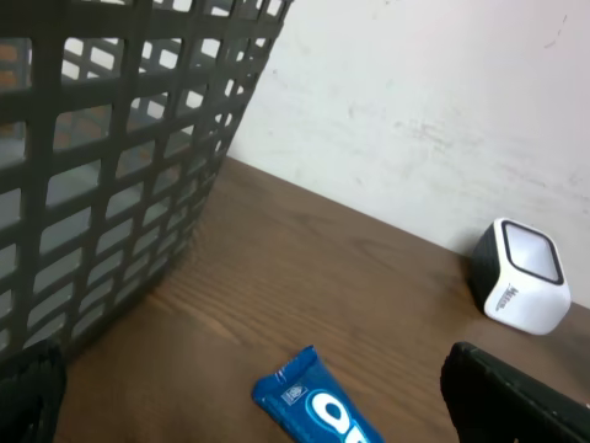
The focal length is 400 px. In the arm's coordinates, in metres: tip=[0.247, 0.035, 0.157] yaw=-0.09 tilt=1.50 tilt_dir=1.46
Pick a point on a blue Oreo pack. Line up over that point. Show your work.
Blue Oreo pack: at (316, 400)
Going straight down, the gripper lands: below the image
Offset right in the image ≈ 0.095 m
Offset up in the image ≈ 0.108 m
Image right, in the arm's axes = (cos(yaw), sin(yaw)) = (cos(-0.09), sin(-0.09)) = (0.996, -0.090)
Image up, in the arm's axes = (-sin(yaw), cos(yaw)) = (0.090, 0.996)
Move = offset right × image right + offset up × image up = 0.095 × (0.996, -0.090) + 0.108 × (0.090, 0.996) = (0.104, 0.099) m
Target = tip + move = (0.247, 0.035) + (0.104, 0.099) = (0.351, 0.134) m
Length of the move = √(0.104² + 0.099²) = 0.144 m
Lined up before the move (within 0.02 m)? 0.144 ≥ 0.02, so no
